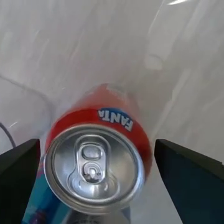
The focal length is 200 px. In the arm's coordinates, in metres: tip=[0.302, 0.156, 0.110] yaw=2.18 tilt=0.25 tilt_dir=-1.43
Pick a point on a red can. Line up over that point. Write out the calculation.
Red can: pixel (96, 165)
Going straight down, the gripper lands at: (100, 148)
Gap right in the picture ≈ 0.000 m
Gap up in the picture ≈ -0.004 m
Picture right, in the arm's axes = (cos(yaw), sin(yaw)) = (cos(2.18), sin(2.18)) = (-0.572, 0.820)
Picture up, in the arm's axes = (-sin(yaw), cos(yaw)) = (-0.820, -0.572)
Move = gap right × picture right + gap up × picture up = 0.000 × (-0.572, 0.820) + (-0.004) × (-0.820, -0.572) = (0.003, 0.002) m
Goal = tip + move = (0.302, 0.156) + (0.003, 0.002) = (0.305, 0.158) m
Length of the move = √(0.003² + 0.002²) = 0.004 m
Already lined up (within 0.02 m)? 0.004 < 0.02, so yes
